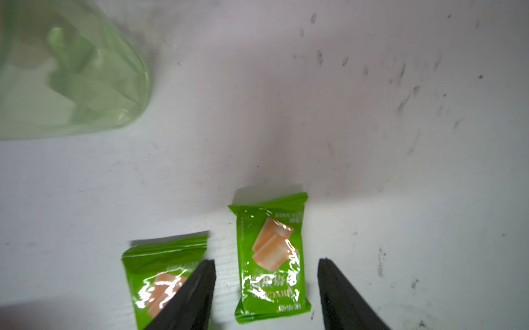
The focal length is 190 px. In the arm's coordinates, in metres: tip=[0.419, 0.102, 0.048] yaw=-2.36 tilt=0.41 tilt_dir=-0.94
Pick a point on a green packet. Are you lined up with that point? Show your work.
Green packet: pixel (270, 245)
Where the gripper would land: (263, 245)
Gap right in the image ~ 0.006 m
Gap up in the image ~ 0.000 m
Image right, in the arm's axes = (cos(yaw), sin(yaw)) = (cos(-2.36), sin(-2.36)) = (-0.710, -0.704)
Image up, in the arm's axes = (-sin(yaw), cos(yaw)) = (0.704, -0.710)
Move = gap right * image right + gap up * image up = 0.006 * (-0.710, -0.704) + 0.000 * (0.704, -0.710) = (-0.004, -0.004) m
Target = tip + move = (0.419, 0.102) + (-0.004, -0.004) = (0.415, 0.098) m
Length of the move = sqrt((-0.004)**2 + (-0.004)**2) = 0.006 m
Lined up (within 0.02 m)? 0.006 < 0.02, so yes
